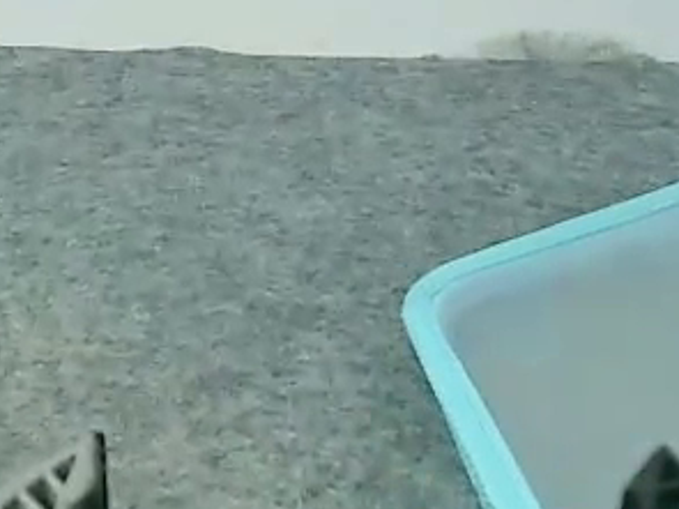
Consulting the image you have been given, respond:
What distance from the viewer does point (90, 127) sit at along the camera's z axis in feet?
1.256

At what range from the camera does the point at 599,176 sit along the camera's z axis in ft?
1.173

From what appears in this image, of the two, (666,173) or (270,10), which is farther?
(270,10)

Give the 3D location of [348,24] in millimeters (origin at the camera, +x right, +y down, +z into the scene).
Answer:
(3, -91, 416)

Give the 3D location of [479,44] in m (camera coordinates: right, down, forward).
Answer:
(0.054, -0.081, 0.417)

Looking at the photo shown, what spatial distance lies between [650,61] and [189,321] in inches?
8.42

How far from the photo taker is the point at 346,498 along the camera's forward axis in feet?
0.847

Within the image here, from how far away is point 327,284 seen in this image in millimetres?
317

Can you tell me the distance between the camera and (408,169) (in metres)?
0.363

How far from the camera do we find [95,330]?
11.82 inches

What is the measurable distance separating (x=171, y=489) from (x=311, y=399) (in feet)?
0.152

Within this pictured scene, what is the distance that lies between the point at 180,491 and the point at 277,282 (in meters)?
0.081

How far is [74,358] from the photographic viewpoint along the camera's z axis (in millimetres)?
292

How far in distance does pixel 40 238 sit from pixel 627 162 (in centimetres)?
19.7

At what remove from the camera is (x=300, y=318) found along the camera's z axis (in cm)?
30.5

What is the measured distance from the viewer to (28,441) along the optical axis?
269 millimetres

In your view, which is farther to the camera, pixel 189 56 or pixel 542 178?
pixel 189 56

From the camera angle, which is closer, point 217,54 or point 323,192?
point 323,192

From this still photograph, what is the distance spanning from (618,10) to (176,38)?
0.170 meters

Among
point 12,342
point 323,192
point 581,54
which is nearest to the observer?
point 12,342

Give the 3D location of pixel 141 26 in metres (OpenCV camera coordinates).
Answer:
(-0.081, -0.093, 0.421)

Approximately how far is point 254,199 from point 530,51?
135mm

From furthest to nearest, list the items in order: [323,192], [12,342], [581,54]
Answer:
[581,54]
[323,192]
[12,342]
